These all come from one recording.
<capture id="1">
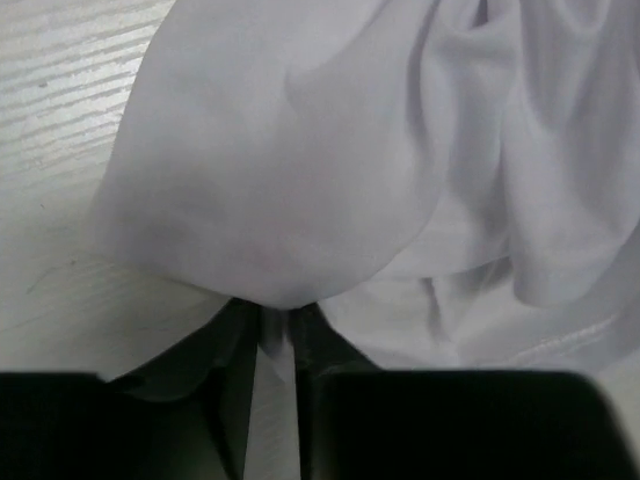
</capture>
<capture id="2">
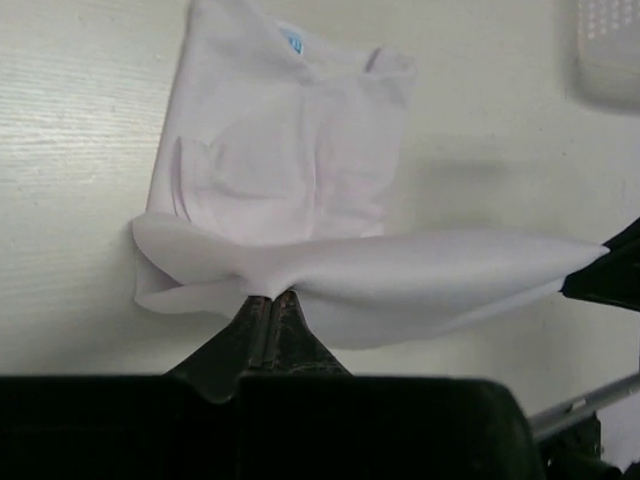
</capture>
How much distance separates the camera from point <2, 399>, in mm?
32 mm
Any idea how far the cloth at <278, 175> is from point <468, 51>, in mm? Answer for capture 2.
247 mm
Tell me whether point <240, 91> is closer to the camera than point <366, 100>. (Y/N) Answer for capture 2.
Y
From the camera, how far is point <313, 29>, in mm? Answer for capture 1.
128 mm
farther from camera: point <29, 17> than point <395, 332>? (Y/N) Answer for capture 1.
N
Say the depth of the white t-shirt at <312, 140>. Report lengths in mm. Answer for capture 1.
131 mm
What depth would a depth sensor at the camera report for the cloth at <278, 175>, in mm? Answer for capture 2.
342 mm
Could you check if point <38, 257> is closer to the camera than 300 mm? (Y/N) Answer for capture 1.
Y
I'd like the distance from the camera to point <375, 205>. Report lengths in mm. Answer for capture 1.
135 mm
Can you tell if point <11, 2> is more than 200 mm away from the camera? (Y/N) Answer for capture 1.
N
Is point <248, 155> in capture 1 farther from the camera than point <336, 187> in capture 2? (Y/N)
N
